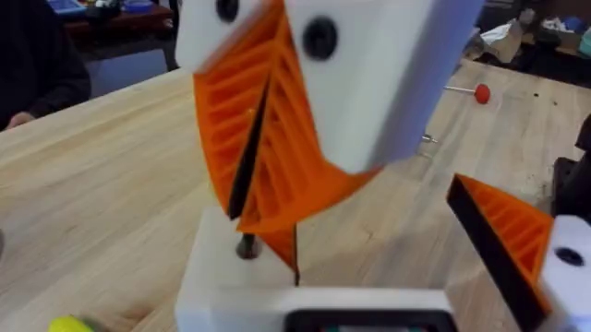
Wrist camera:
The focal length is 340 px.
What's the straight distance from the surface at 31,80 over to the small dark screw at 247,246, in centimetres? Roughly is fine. 117 cm
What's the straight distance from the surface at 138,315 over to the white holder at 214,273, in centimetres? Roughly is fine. 24 cm
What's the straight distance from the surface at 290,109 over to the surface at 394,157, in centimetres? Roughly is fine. 4 cm
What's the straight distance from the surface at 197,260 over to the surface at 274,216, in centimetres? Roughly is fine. 4 cm
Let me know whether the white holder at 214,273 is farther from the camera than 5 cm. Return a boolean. True
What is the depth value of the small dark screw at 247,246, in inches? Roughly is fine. 5 in
